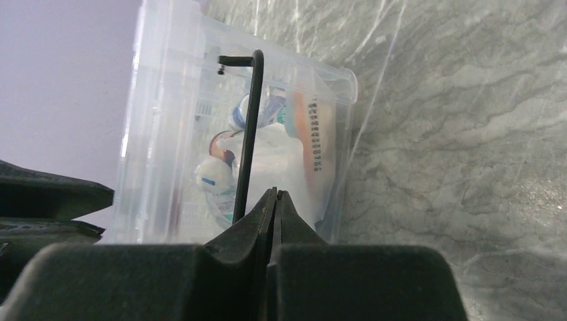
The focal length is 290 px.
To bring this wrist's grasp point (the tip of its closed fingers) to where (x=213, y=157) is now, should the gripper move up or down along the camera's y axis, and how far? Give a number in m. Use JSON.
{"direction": "up", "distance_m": 0.020}

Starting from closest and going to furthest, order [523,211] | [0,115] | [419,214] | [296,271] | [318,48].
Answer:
[296,271] → [523,211] → [419,214] → [318,48] → [0,115]

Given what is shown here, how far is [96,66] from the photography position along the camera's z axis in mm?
722

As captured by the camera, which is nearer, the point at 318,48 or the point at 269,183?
the point at 269,183

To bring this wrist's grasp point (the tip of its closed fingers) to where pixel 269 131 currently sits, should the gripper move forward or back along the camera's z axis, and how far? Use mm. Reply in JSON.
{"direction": "forward", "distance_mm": 27}

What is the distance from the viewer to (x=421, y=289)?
30mm

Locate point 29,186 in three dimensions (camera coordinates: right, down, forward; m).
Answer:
(-0.128, 0.013, 0.141)

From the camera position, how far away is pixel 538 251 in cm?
10.2

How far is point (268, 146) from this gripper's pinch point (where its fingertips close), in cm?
3.9

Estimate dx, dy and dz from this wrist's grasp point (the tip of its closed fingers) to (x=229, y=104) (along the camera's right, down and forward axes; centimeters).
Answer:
(-2.9, -5.0, 1.7)

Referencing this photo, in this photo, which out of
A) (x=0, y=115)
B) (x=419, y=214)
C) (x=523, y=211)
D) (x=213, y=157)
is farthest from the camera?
(x=0, y=115)

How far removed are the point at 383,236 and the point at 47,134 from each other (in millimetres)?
814

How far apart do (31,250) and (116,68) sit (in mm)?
743

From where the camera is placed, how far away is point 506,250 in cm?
11.1

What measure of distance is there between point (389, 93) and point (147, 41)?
131 millimetres

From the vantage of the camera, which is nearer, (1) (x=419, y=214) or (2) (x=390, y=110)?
(1) (x=419, y=214)

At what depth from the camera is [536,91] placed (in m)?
0.11

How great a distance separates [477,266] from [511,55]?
0.09 metres

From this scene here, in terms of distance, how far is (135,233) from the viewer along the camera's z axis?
0.395 feet

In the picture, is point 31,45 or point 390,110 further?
point 31,45

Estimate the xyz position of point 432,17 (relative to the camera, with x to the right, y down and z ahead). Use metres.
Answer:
(0.076, -0.075, 0.152)

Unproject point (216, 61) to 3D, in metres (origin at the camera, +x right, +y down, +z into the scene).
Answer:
(-0.036, -0.048, 0.142)

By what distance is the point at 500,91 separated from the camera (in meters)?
0.12

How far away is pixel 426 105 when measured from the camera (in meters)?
0.15

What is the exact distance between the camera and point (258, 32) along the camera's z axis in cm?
38.3

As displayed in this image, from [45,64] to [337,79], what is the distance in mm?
792

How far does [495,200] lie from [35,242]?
0.660 ft
